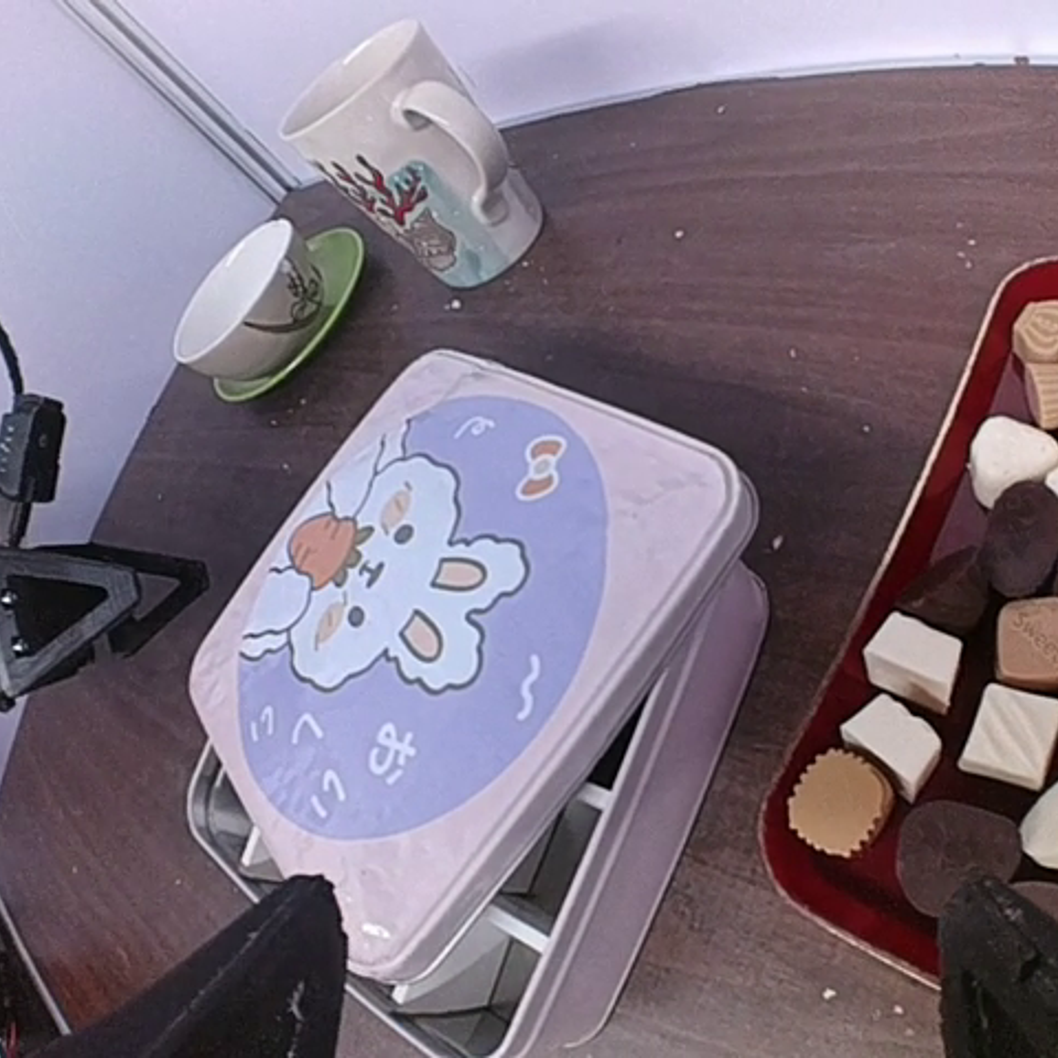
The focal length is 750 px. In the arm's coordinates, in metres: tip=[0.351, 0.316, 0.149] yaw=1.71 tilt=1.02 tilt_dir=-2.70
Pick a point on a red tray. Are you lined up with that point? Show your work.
Red tray: pixel (851, 893)
Spot straight below the gripper: (822, 913)
Offset right in the picture ≈ 0.006 m
Offset up in the picture ≈ 0.004 m
Picture right, in the arm's axes = (cos(yaw), sin(yaw)) = (cos(1.71), sin(1.71)) = (-0.139, 0.990)
Picture up, in the arm's axes = (-sin(yaw), cos(yaw)) = (-0.990, -0.139)
Move = offset right · picture right + offset up · picture up = 0.006 · (-0.139, 0.990) + 0.004 · (-0.990, -0.139) = (-0.005, 0.005) m
New position = tip + move = (0.351, 0.316) + (-0.005, 0.005) = (0.346, 0.321) m
Length of the move = √((-0.005)² + 0.005²) = 0.007 m
Lined up (within 0.02 m)? 0.007 < 0.02, so yes
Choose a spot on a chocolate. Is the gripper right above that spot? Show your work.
Chocolate: pixel (1028, 516)
Spot straight below the gripper: (822, 913)
Offset right in the picture ≈ 0.077 m
Offset up in the picture ≈ 0.103 m
Picture right, in the arm's axes = (cos(yaw), sin(yaw)) = (cos(1.71), sin(1.71)) = (-0.139, 0.990)
Picture up, in the arm's axes = (-sin(yaw), cos(yaw)) = (-0.990, -0.139)
Move = offset right · picture right + offset up · picture up = 0.077 · (-0.139, 0.990) + 0.103 · (-0.990, -0.139) = (-0.113, 0.062) m
New position = tip + move = (0.351, 0.316) + (-0.113, 0.062) = (0.238, 0.378) m
Length of the move = √((-0.113)² + 0.062²) = 0.129 m
Lined up (within 0.02 m)? 0.129 ≥ 0.02, so no
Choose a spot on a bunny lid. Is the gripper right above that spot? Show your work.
Bunny lid: pixel (430, 655)
Spot straight below the gripper: (822, 913)
Offset right in the picture ≈ -0.094 m
Offset up in the picture ≈ 0.075 m
Picture right, in the arm's axes = (cos(yaw), sin(yaw)) = (cos(1.71), sin(1.71)) = (-0.139, 0.990)
Picture up, in the arm's axes = (-sin(yaw), cos(yaw)) = (-0.990, -0.139)
Move = offset right · picture right + offset up · picture up = -0.094 · (-0.139, 0.990) + 0.075 · (-0.990, -0.139) = (-0.061, -0.103) m
New position = tip + move = (0.351, 0.316) + (-0.061, -0.103) = (0.290, 0.213) m
Length of the move = √((-0.061)² + (-0.103)²) = 0.120 m
Lined up (within 0.02 m)? 0.120 ≥ 0.02, so no
